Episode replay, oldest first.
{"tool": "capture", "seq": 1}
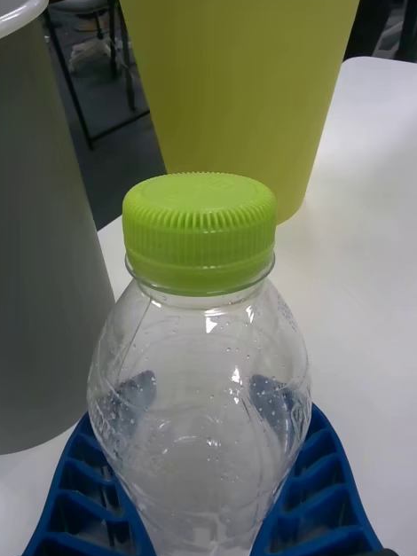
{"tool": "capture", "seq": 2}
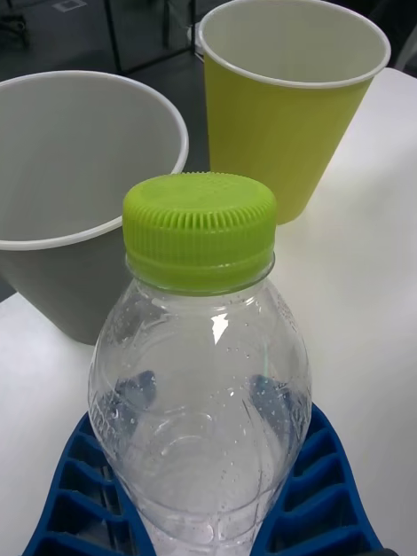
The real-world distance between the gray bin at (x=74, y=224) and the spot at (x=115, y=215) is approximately 5.5 cm.
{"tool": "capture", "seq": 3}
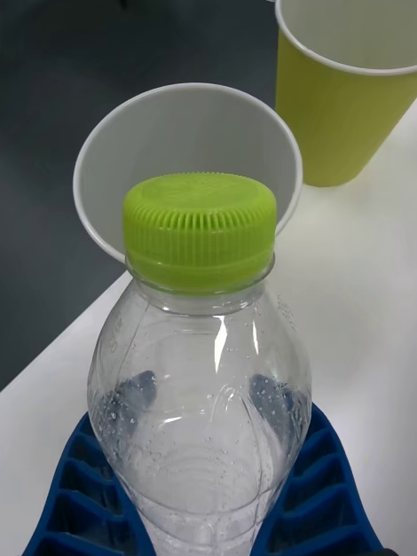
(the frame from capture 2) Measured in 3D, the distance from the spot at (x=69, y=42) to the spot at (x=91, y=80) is 241.7 cm.
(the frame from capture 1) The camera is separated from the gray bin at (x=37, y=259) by 15.6 cm.
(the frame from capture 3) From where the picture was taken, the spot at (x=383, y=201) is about 55.2 cm away.
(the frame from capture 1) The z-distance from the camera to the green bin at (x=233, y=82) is 25.2 cm.
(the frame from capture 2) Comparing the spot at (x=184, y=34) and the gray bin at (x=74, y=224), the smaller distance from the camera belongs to the gray bin at (x=74, y=224).
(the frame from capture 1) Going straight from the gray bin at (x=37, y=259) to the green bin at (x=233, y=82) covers 19.1 cm.
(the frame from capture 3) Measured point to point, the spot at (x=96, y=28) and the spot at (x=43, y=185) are 98.7 cm apart.
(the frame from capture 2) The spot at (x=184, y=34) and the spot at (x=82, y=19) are 71.9 cm apart.
